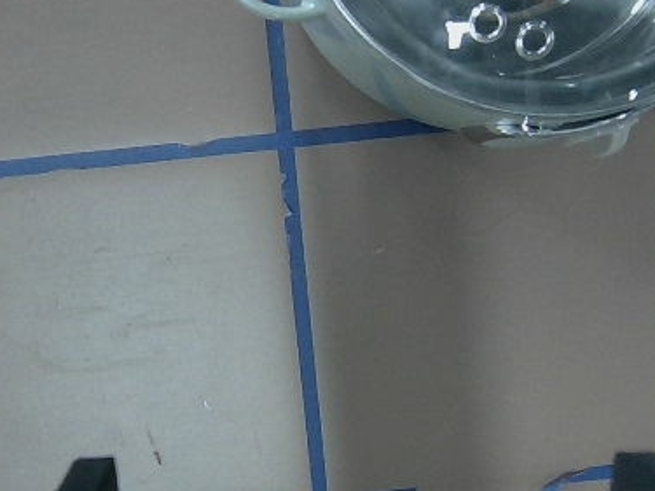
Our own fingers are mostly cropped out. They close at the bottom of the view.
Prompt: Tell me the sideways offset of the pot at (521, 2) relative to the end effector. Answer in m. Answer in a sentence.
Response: The lateral move that lines the hand up with the pot at (521, 2) is 0.098 meters to the right.

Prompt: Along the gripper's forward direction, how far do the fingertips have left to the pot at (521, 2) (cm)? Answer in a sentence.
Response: Along the gripper's pointing direction, the pot at (521, 2) lies ahead of the fingertips by 31.3 centimeters.

